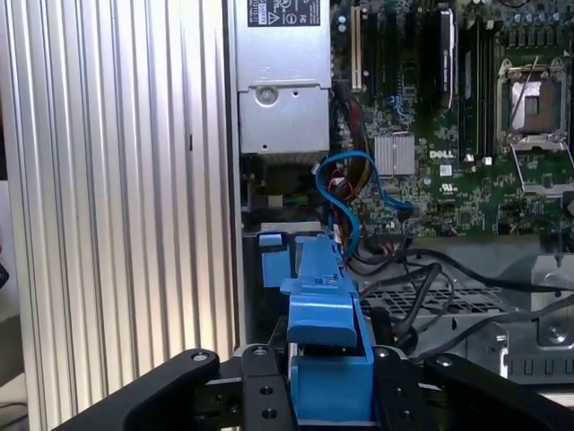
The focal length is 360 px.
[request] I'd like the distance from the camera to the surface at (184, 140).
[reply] Around 41.0 cm.
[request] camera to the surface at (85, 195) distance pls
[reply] 41.0 cm or so.
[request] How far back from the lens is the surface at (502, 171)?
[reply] I'd estimate 39.6 cm.
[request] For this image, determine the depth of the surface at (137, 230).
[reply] The camera is 41.3 cm from the surface at (137, 230).
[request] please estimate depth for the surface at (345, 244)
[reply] Depth: 34.2 cm.
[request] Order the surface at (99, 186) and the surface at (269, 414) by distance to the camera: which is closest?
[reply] That would be the surface at (269, 414).
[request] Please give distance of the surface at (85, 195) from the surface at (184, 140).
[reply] Somewhere around 13.1 cm.
